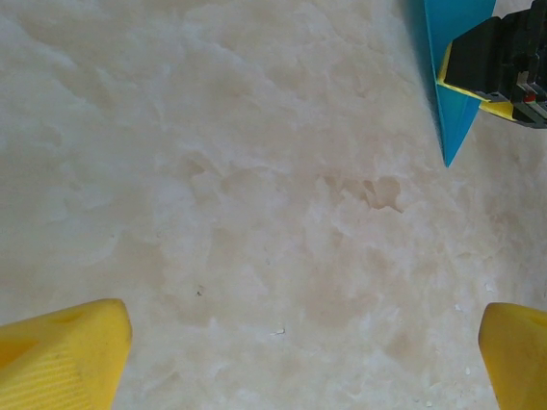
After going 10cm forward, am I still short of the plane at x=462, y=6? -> yes
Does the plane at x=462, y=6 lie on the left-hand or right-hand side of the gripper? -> right
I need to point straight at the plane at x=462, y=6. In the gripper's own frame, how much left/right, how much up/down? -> 14.2cm right and 6.6cm up
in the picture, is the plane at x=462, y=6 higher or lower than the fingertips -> higher
